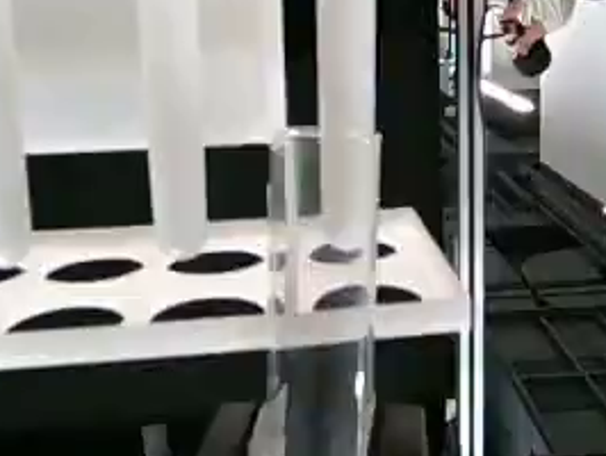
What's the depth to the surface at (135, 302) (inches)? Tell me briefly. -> From where the picture was taken, the surface at (135, 302) is about 7.5 inches away.
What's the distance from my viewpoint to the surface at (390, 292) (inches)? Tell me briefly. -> Along the camera's viewing axis, the surface at (390, 292) is 7.7 inches out.
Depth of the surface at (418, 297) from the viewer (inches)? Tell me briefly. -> The range from the camera to the surface at (418, 297) is 7.3 inches.
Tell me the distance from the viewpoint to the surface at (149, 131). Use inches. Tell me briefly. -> From where the picture was taken, the surface at (149, 131) is about 5.8 inches away.
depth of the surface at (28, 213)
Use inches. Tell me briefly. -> In this image, the depth of the surface at (28, 213) is roughly 5.8 inches.
